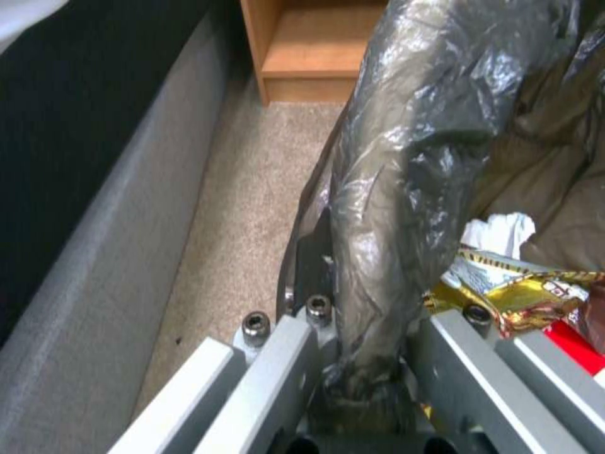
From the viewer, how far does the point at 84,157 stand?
0.329m

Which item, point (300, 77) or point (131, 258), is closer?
point (131, 258)

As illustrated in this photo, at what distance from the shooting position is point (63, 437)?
1.061ft

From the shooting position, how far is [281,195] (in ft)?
1.927

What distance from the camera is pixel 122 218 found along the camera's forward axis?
15.29 inches

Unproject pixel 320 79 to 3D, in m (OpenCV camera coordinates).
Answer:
(0.039, -0.241, 0.663)

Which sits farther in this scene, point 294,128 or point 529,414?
point 294,128

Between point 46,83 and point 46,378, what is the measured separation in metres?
0.212

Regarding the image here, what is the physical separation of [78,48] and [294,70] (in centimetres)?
41.7

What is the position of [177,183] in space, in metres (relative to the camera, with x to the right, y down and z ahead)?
(-0.208, -0.058, 0.514)

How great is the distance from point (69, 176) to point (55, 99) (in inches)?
2.24

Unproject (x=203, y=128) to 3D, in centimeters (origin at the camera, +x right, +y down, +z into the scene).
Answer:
(-19.3, -14.9, 60.4)

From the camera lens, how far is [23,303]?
11.14 inches

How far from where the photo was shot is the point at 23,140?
266mm

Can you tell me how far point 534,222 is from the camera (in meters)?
0.234

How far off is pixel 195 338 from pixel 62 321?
192 mm

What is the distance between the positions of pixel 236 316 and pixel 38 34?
34.3cm

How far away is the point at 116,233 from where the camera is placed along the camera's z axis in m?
0.379

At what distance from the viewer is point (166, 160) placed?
478mm

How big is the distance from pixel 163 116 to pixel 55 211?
7.86 inches

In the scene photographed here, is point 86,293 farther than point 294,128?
No

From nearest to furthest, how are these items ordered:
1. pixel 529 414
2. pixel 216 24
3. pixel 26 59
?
pixel 529 414
pixel 26 59
pixel 216 24

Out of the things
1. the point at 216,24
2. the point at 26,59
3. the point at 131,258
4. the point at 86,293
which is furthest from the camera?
the point at 216,24
